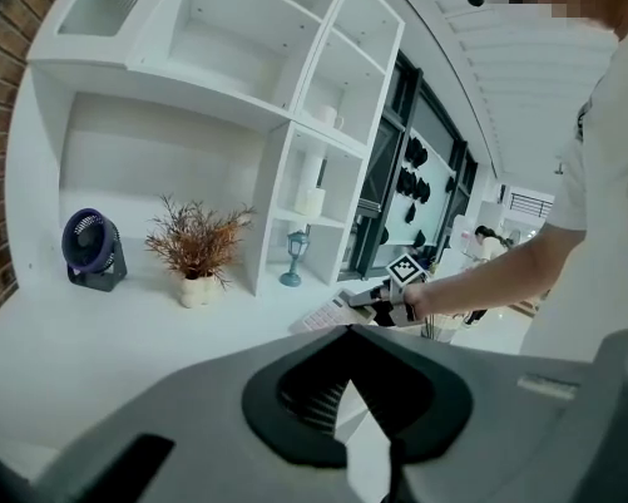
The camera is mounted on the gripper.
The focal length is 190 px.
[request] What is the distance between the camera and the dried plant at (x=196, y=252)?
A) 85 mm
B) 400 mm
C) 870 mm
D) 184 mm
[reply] B) 400 mm
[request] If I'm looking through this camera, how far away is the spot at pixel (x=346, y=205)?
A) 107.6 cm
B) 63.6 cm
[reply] B) 63.6 cm
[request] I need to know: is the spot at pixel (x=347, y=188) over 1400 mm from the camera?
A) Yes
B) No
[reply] B) No
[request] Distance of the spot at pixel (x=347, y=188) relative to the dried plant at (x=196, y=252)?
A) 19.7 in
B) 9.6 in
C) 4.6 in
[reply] A) 19.7 in
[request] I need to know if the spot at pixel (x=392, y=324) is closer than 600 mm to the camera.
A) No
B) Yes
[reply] B) Yes
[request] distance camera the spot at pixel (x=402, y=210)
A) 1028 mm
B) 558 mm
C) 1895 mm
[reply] C) 1895 mm
